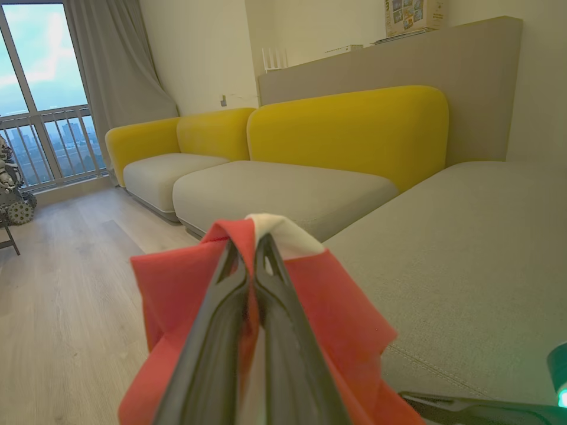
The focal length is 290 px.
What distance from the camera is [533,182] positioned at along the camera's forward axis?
867 mm

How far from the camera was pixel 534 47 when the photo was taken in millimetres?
1149

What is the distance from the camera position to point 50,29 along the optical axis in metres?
2.836

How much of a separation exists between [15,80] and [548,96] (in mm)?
4359

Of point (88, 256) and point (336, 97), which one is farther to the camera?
point (88, 256)

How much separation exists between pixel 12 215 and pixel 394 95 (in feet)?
10.345

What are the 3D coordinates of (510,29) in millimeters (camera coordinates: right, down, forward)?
(868, -703, 1109)

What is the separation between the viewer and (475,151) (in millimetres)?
1292

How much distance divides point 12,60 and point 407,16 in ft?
12.404

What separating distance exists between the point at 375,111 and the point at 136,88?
3.054m

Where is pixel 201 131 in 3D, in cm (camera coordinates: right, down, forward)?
(-71.4, -70.2, 242.7)

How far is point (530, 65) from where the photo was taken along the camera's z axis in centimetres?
117.3

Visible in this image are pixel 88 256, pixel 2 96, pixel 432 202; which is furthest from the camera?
pixel 2 96

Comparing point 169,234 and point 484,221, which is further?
point 169,234

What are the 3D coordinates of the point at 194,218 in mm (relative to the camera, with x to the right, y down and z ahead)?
(-501, 33, 1581)

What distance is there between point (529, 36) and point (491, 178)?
69.7cm

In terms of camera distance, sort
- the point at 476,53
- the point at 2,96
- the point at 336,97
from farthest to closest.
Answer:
1. the point at 2,96
2. the point at 336,97
3. the point at 476,53

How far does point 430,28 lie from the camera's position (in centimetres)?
141.0

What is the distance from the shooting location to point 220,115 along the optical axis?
2.178 meters

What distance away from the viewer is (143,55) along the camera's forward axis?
321.7 centimetres

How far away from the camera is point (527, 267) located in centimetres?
52.3

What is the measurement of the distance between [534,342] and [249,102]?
2.323 meters

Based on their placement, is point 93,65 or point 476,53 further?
point 93,65
